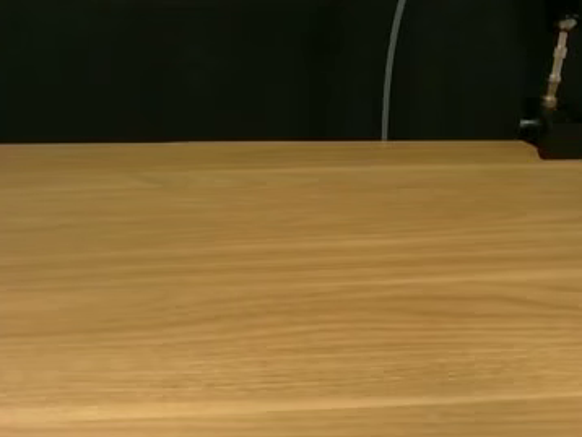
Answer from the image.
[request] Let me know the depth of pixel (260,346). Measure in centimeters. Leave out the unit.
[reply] 34.5
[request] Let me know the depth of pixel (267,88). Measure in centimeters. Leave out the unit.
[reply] 68.8
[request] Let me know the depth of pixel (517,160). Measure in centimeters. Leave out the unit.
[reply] 57.6
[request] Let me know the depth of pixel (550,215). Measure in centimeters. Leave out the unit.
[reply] 48.2
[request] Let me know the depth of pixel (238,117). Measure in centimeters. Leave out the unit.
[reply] 70.1
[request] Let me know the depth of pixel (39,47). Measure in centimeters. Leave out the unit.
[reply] 65.8
